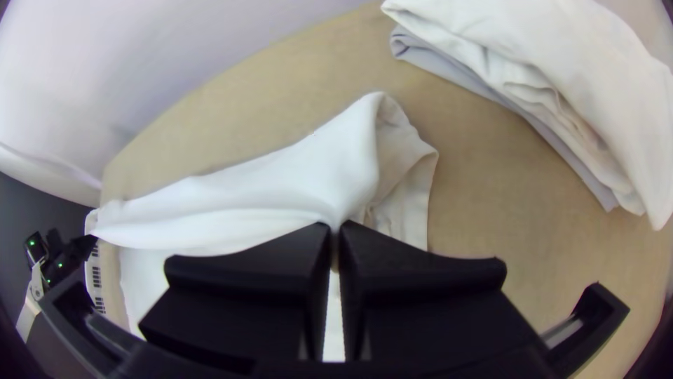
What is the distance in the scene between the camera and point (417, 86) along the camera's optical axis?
203 mm

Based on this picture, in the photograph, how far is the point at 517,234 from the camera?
138mm

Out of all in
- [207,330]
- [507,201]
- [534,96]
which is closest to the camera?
[207,330]

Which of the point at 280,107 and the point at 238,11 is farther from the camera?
the point at 238,11

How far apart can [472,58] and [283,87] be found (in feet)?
0.653

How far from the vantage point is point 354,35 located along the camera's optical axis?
0.818ft

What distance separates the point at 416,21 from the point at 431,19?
17 millimetres

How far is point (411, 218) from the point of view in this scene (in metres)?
0.166

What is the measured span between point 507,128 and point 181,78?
0.558 m

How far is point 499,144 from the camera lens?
0.162 m

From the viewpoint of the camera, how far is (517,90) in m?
0.134

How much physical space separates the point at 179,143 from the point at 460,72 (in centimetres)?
38.6

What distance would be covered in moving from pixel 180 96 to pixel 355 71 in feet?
1.482

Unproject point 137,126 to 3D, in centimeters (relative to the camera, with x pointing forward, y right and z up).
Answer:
(51.7, -58.3, 10.0)

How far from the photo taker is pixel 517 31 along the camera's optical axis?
106 millimetres

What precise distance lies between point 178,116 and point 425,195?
39.6 centimetres

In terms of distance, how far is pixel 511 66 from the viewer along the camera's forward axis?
0.422ft

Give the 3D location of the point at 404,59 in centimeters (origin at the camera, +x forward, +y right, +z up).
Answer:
(21.3, 6.5, 9.9)

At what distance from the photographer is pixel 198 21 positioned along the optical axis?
311mm

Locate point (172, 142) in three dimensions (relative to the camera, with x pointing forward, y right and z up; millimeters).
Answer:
(332, -275, 32)

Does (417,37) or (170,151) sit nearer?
(417,37)

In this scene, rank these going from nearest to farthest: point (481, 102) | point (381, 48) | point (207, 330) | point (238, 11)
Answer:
point (207, 330) < point (481, 102) < point (381, 48) < point (238, 11)
